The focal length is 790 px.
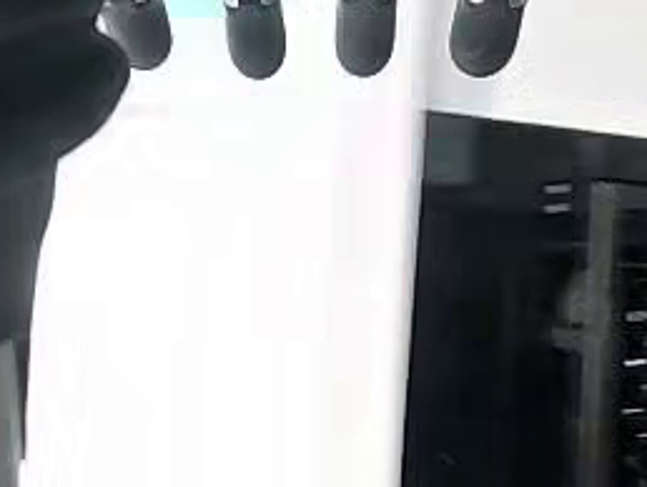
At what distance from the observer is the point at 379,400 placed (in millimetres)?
305

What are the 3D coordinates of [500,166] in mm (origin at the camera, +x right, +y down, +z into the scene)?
(78, -34, 352)

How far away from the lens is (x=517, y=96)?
0.353 meters

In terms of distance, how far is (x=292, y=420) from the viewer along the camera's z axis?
11.87 inches

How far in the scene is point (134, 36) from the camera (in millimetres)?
148

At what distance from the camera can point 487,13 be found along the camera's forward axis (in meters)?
0.158

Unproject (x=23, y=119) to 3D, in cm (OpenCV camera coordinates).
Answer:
(-2.2, -0.9, 5.6)

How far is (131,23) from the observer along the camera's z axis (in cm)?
14.4

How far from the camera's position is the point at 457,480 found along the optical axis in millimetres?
351

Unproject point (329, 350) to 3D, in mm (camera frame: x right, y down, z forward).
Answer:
(2, 40, 300)

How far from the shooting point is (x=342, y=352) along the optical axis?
30.1 centimetres

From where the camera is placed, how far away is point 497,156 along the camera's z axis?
1.151 feet
